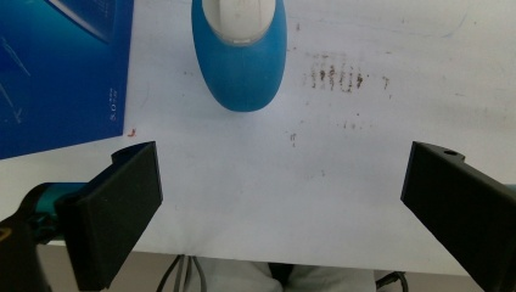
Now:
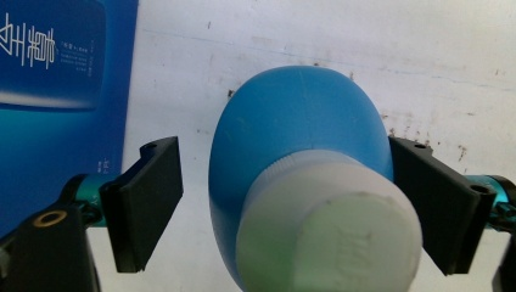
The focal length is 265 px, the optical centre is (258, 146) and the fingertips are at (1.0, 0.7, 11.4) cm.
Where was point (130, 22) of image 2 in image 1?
out of view
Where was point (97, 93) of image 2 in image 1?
[111, 32]
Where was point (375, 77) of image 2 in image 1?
[316, 27]
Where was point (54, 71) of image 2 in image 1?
[86, 1]
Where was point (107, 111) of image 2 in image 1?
[117, 48]
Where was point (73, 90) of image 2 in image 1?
[96, 22]
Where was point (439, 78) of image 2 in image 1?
[363, 26]
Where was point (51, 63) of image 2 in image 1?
out of view
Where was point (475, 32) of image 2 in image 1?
out of view
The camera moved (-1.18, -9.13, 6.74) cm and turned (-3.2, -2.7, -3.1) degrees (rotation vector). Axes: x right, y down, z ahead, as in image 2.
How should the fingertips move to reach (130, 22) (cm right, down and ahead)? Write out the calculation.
In image 1: out of view, so can't triangulate
Depth ≈ 20.3 cm
Right of the camera = (x - centre x) · depth / focal length = (130 - 258) · 20.3 / 265 = -9.8 cm
Down from the camera = (y - centre y) · depth / focal length = (22 - 146) · 20.3 / 265 = -9.5 cm
From the fingertips = (right, down, depth) - fingertips = (-9.8, -9.5, 20.3) - (1.0, 0.7, 11.4) = (-10.8, -10.2, 8.9) cm
Between the fingers? no
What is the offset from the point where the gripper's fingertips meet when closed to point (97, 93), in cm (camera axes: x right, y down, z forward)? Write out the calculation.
In image 1: (111, 32)
Lens distortion: small
Corrected for the turn = (111, 32) rotated by (3.2, 2.7, 3.1) degrees = (130, 10)
Disparity in y = 10 - 93 = -83 px
Pixels from centre = 10 - 146 = -136 px
Depth = (focal length · move down - pixels from centre · move ahead) / disparity = (265 · (-9.13) - (-136) · 6.74) / (-83) = (-2419.45 - (-916.64)) / (-83) = -1502.81 / (-83) = 18.1 cm
Right of the camera = (x - centre x) · depth / focal length = (97 - 258) · 18.1 / 265 = -11.0 cm
Down from the camera = (y - centre y) · depth / focal length = (93 - 146) · 18.1 / 265 = -3.6 cm
From the fingertips = (right, down, depth) - fingertips = (-11.0, -3.6, 18.1) - (1.0, 0.7, 11.4) = (-12.0, -4.3, 6.7) cm
Between the fingers? no
